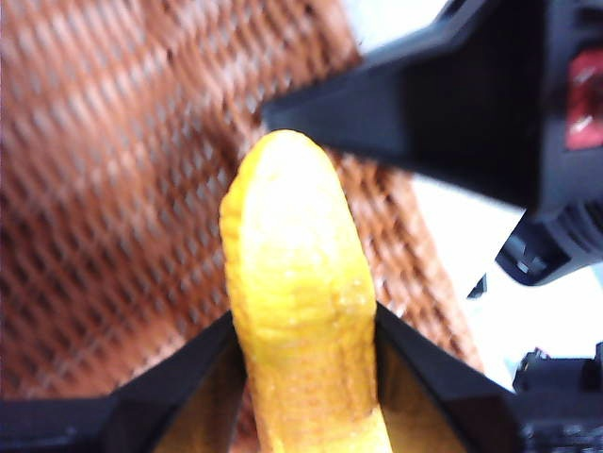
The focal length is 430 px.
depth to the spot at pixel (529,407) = 3.5in
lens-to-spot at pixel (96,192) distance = 8.1in
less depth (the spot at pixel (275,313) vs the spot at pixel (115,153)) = the spot at pixel (275,313)
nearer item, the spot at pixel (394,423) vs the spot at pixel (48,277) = the spot at pixel (394,423)
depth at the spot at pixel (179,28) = 8.2in
